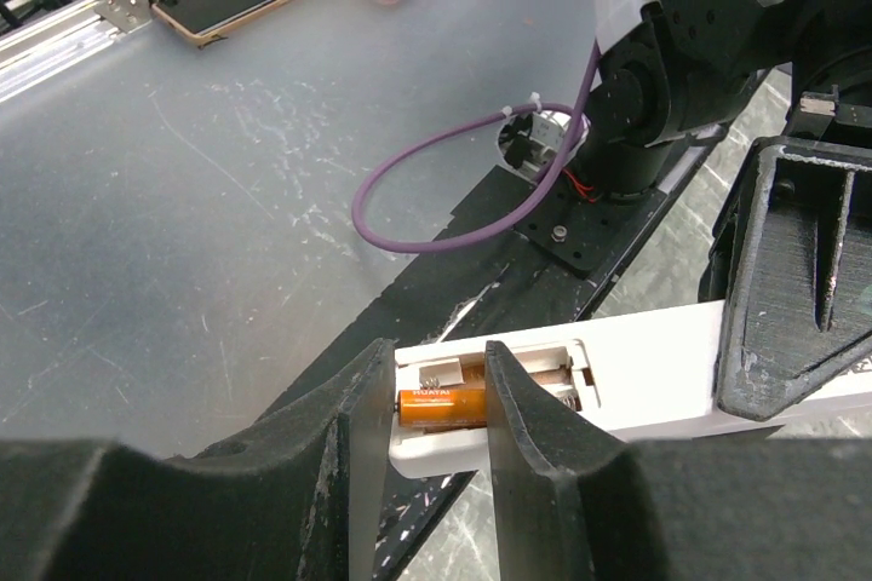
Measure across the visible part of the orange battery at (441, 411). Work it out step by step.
Actual span ≈ 1.0 cm
Edges: (441, 389), (441, 427)
Apparent span = 427 - 389 = 38 px
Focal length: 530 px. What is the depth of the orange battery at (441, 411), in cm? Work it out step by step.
Depth = focal length * actual span / apparent span = 530 * 1.0 / 38 = 13.9 cm
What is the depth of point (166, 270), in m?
0.375
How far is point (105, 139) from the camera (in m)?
0.436
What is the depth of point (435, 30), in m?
0.527
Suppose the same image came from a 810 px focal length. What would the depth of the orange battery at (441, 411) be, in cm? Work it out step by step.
Depth = focal length * actual span / apparent span = 810 * 1.0 / 38 = 21.3 cm
